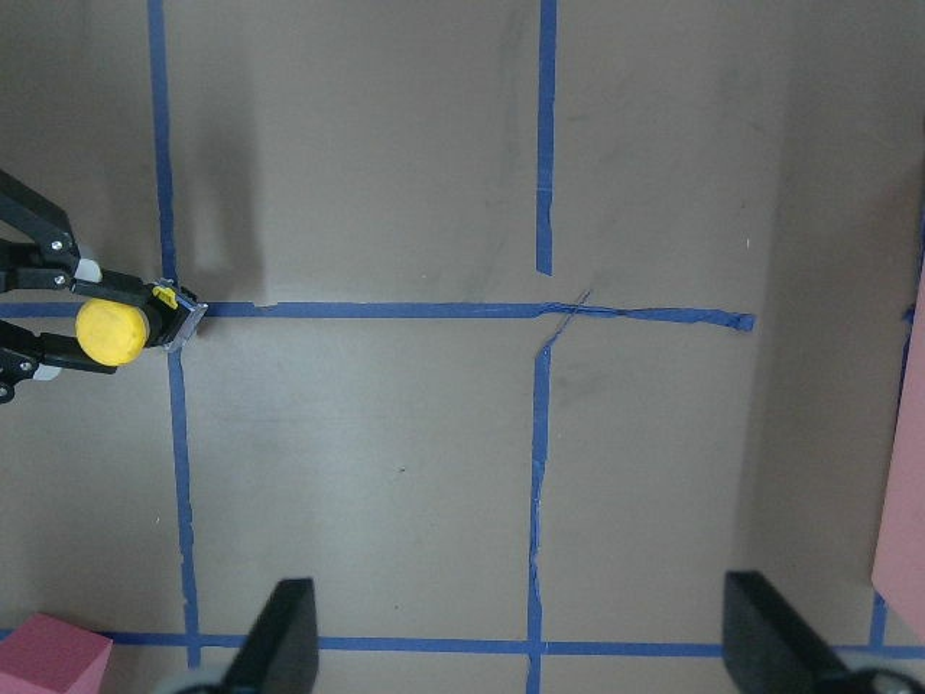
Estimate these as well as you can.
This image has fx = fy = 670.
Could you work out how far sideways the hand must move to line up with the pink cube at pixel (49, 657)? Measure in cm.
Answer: left 28.8 cm
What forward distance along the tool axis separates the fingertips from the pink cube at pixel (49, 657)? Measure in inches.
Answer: about 10.2 in
